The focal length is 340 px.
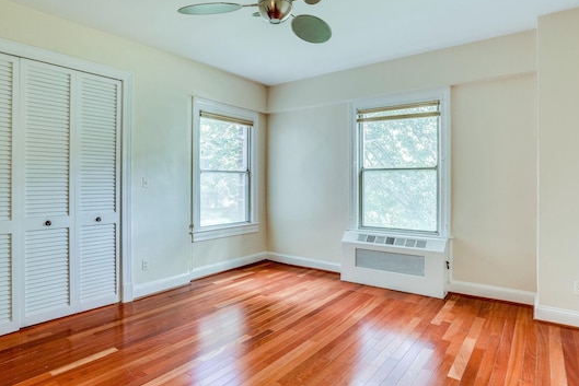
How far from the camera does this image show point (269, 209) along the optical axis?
16.9ft

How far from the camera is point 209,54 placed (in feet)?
12.2

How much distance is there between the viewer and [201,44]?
343cm

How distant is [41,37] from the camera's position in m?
2.72

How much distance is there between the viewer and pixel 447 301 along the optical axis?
11.4 feet

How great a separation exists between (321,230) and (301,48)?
2.31m

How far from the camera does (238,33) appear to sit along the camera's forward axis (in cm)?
317

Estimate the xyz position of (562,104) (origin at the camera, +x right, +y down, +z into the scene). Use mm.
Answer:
(2215, -725, 2838)

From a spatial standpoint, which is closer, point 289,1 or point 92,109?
point 289,1

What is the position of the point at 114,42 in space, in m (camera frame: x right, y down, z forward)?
(-1.69, -1.46, 3.21)

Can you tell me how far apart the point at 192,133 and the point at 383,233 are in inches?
99.9

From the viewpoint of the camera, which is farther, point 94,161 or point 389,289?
point 389,289

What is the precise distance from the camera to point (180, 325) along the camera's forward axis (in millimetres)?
2844

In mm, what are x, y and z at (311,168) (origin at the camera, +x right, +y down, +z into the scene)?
(295, -334, 4703)

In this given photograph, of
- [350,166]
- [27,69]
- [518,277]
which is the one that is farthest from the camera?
[350,166]

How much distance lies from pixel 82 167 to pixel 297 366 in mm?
2486

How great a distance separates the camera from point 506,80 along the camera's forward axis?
336cm

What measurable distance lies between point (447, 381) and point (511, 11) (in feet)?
9.31

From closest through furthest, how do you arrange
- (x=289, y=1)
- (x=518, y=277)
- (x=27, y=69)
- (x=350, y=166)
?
(x=289, y=1) → (x=27, y=69) → (x=518, y=277) → (x=350, y=166)

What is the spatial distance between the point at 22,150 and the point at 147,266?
1.56 meters

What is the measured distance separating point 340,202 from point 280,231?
1.08 meters

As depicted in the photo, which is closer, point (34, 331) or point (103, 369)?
point (103, 369)

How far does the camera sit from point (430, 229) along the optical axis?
384 centimetres
